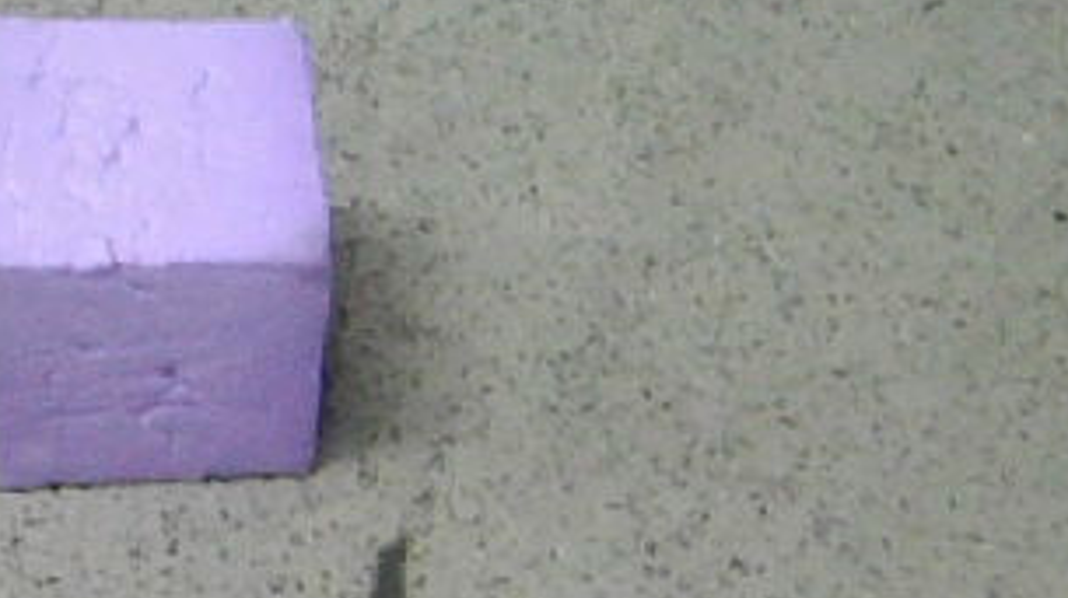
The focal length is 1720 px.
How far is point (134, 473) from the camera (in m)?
0.310
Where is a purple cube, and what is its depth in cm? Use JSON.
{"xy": [148, 253], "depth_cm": 27.2}
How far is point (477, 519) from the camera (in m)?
0.313
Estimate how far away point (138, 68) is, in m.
0.299
